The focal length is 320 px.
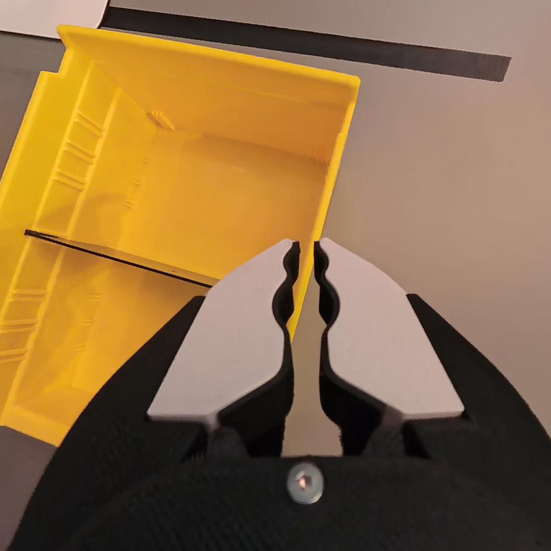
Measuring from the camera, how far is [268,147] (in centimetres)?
29.3

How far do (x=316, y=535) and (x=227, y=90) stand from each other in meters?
0.252

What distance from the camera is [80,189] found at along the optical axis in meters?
0.270

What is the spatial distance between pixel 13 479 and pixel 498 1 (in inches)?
24.46

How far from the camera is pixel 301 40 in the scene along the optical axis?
29.6 cm

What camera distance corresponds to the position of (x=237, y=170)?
299 mm

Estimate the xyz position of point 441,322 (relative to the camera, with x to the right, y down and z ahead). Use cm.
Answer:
(4.5, 1.3, 8.2)

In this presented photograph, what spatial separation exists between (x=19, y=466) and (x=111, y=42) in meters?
0.369

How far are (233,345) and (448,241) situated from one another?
23.8 centimetres

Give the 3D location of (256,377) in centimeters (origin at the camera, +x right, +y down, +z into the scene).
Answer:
(-0.4, 2.3, 7.3)

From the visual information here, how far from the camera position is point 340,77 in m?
0.178

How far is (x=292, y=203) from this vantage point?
0.285 meters

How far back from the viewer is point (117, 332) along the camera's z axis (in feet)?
1.026

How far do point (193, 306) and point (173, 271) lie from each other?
163 millimetres

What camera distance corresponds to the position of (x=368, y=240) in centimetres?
26.9

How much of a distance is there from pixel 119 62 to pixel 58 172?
9.2 centimetres

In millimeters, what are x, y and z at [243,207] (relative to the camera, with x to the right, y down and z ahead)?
(-28, -62, 295)

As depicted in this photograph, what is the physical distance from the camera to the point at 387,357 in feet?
0.245
